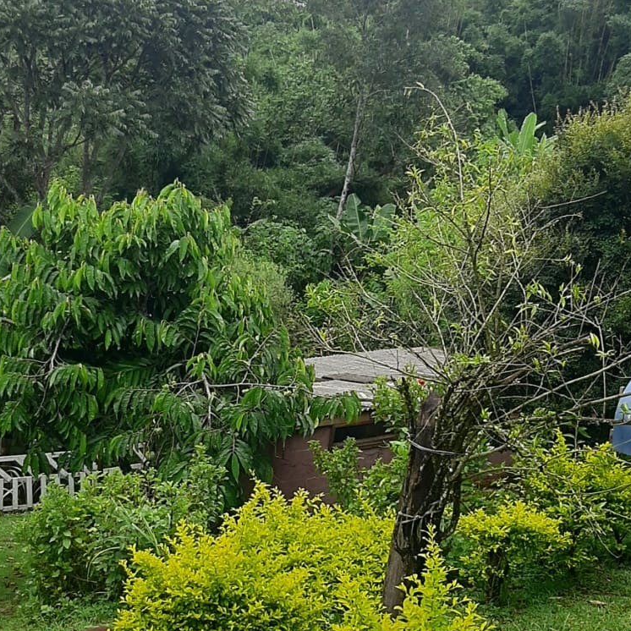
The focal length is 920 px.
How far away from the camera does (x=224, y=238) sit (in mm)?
7893

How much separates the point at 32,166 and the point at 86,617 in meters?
14.4

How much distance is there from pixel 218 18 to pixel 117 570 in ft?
49.6

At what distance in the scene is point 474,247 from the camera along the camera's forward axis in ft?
15.0

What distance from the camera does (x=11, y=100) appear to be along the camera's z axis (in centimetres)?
1810

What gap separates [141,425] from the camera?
7371 mm

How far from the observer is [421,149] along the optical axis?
225 inches

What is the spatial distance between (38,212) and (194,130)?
1280 centimetres

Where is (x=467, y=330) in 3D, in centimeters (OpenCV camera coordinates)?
(69, 7, 426)

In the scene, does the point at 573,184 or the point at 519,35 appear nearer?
the point at 573,184

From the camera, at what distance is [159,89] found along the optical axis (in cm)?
1908

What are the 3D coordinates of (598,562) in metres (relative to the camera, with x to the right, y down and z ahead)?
(2.23, 1.95, 7.31)

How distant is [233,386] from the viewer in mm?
7398

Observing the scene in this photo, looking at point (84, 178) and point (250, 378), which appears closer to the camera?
point (250, 378)

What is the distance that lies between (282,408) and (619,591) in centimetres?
280

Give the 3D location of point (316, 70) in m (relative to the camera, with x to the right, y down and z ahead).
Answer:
(0.00, -6.96, 27.01)

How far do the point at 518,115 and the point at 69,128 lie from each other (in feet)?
64.0

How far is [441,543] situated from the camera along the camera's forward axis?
4.69 m

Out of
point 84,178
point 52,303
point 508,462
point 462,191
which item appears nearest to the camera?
point 462,191

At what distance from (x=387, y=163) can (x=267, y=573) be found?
24.0m

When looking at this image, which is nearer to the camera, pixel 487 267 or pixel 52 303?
pixel 487 267

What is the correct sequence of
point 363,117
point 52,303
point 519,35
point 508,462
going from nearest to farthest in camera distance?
point 52,303 → point 508,462 → point 363,117 → point 519,35

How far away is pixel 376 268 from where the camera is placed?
69.8ft
